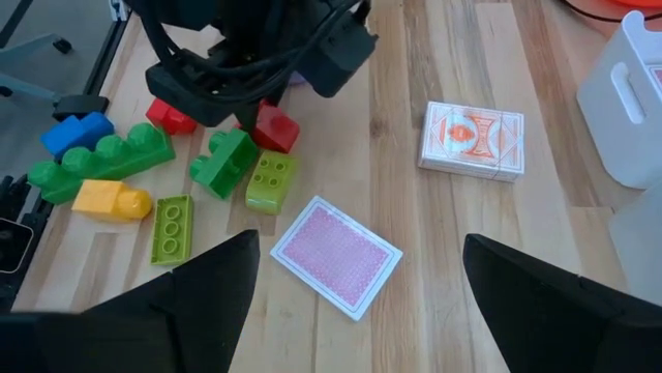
Is the pink-backed card on the right-hand or left-hand side of the card box at (473,140) in this picture?
a) right
b) left
b) left
To put the card box at (473,140) at the pink-backed card, which way in the frame must it move? Select up or down.
a) down
b) up
a) down
i'm wondering: would 400 millimetres forward leave the fingertips short of the card box at (473,140)?
a) Yes
b) No
b) No
